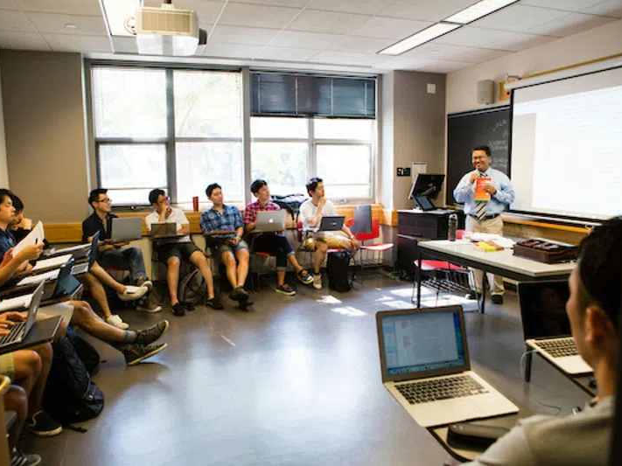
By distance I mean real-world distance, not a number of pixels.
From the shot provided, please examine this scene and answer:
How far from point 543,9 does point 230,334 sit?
3965 mm

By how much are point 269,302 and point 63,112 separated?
3244 millimetres

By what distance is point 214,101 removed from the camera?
6.00 meters

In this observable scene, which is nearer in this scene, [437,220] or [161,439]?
[161,439]

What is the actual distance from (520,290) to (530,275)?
33.4 inches

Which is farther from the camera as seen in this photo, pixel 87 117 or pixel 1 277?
pixel 87 117

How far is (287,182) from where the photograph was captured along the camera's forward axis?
6473mm

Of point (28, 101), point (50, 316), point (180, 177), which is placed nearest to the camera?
point (50, 316)

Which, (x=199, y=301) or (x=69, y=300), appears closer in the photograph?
(x=69, y=300)

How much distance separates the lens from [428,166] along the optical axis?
6.70 meters

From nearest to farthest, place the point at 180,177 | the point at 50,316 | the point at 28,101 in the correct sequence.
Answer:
the point at 50,316
the point at 28,101
the point at 180,177

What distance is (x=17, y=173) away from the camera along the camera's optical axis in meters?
5.05

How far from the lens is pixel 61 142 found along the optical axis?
5.17 meters

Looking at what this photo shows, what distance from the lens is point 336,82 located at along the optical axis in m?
6.51

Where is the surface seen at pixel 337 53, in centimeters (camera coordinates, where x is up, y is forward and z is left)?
(217, 549, -32)

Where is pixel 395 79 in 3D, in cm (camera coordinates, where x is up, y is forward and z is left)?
(216, 638, -119)

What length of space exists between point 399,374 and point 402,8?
3415 mm

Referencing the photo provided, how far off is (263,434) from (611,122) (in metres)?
4.08

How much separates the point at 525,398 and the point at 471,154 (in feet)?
12.8

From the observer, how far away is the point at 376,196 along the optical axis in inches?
271

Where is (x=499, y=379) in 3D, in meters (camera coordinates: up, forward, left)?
(-1.01, 3.15, -1.30)

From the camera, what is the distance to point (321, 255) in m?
5.74

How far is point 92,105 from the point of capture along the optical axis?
18.0 ft
